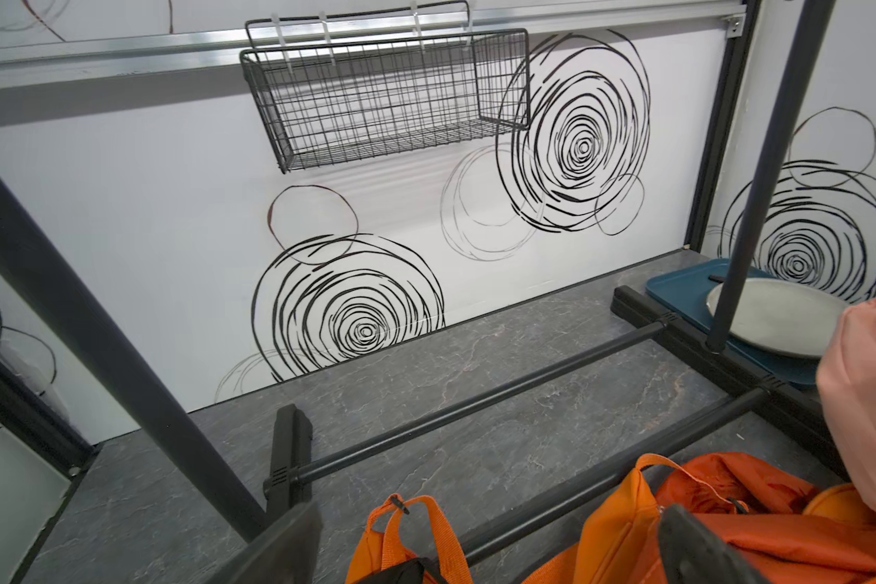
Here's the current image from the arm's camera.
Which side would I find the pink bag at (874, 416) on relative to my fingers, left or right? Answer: right
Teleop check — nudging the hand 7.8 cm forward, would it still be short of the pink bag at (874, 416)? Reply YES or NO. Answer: YES
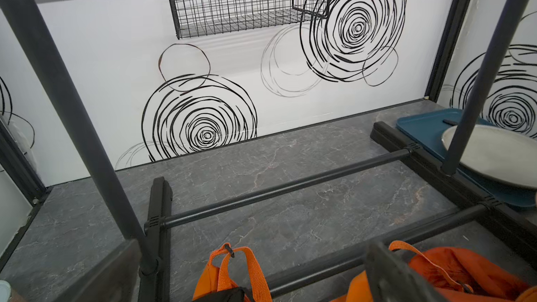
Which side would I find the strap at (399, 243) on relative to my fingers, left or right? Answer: right
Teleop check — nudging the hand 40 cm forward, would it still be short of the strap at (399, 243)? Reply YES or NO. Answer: NO
